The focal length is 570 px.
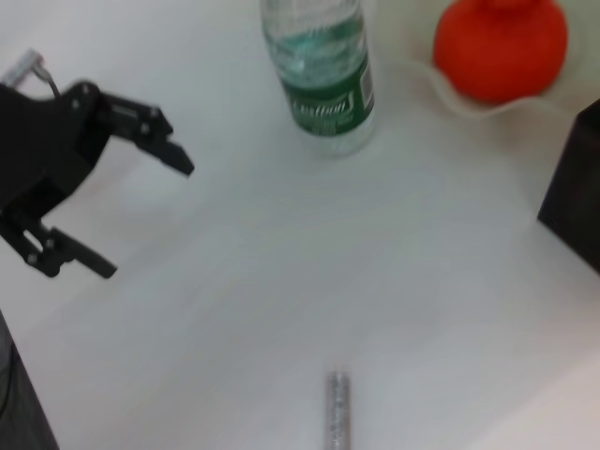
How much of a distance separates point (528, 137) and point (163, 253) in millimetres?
266

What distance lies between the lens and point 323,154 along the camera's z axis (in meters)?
0.416

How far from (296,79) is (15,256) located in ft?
0.833

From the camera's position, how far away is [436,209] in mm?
380

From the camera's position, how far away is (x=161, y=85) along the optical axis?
1.570 ft

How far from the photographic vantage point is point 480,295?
1.145ft

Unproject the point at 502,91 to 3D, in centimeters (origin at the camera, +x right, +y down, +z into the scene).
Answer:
(13.2, -9.0, 38.3)

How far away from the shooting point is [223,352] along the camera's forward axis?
1.198 feet

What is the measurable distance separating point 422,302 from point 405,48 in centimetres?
20.4

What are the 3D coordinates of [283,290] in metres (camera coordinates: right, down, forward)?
(-0.015, 0.042, 0.375)

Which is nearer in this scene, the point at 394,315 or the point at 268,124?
the point at 394,315

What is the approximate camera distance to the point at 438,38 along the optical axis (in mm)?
395

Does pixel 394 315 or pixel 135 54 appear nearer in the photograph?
pixel 394 315

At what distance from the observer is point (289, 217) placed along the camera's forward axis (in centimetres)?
39.9

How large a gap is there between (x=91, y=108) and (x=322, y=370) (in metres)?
0.199

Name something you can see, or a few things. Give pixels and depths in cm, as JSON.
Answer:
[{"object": "green label", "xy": [330, 109], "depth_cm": 36.0}]

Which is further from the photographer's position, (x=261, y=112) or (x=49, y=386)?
(x=261, y=112)

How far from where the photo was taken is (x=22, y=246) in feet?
0.967
